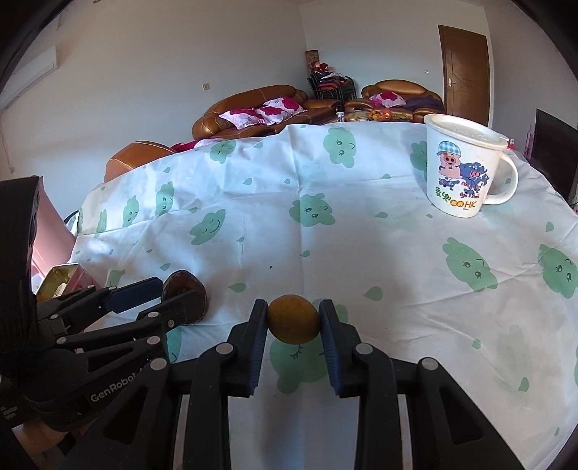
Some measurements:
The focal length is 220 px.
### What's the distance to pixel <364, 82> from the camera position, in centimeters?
301.8 cm

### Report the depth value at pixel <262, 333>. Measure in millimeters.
99 mm

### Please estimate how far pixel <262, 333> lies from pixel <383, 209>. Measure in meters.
0.184 m

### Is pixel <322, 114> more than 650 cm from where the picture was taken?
no

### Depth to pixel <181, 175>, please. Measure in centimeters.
31.6 cm

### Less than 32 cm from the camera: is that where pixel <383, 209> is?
yes

